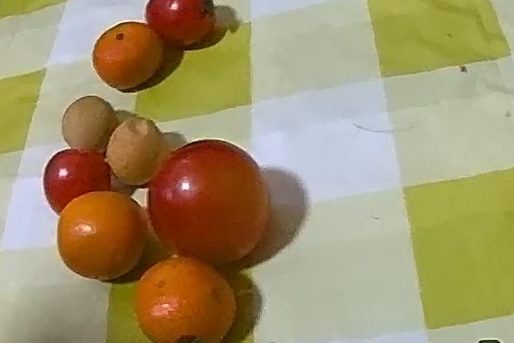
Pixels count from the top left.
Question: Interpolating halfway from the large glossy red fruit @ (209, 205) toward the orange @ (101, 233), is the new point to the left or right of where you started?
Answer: Left.

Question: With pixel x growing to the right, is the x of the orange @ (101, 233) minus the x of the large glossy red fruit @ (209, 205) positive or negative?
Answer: Negative.

